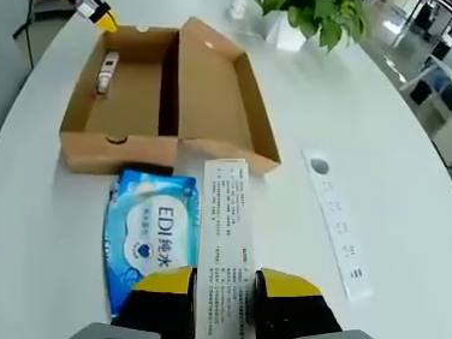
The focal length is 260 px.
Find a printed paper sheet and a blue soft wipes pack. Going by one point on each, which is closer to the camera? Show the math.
Printed paper sheet: at (227, 237), depth ≈ 11.6 cm
Blue soft wipes pack: at (149, 247), depth ≈ 26.4 cm
Compare the depths: 11.6 < 26.4
Closer to the camera: printed paper sheet
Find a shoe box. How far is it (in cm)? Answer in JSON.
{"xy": [132, 99], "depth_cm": 43.8}
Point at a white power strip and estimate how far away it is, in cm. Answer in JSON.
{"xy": [337, 225], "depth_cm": 39.0}
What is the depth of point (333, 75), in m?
0.736
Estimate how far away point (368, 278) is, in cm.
33.9
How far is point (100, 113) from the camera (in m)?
0.398
